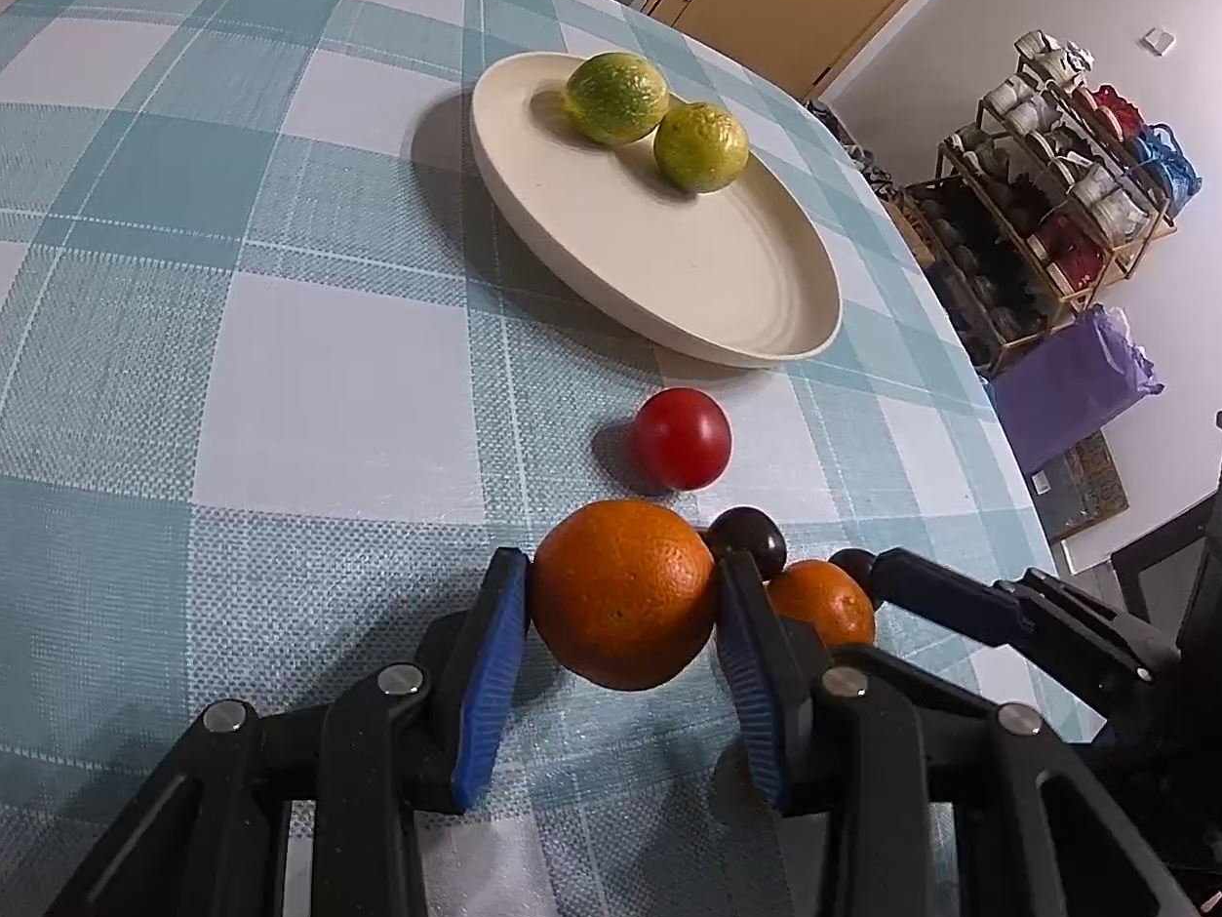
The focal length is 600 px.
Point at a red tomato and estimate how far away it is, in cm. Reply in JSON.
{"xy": [679, 430], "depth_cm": 20.1}
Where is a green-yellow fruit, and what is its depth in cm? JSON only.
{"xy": [614, 96], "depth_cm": 28.5}
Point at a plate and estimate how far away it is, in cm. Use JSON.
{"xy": [728, 276], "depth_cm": 31.3}
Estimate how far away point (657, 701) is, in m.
0.172
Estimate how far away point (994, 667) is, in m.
0.280
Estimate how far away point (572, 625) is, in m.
0.107
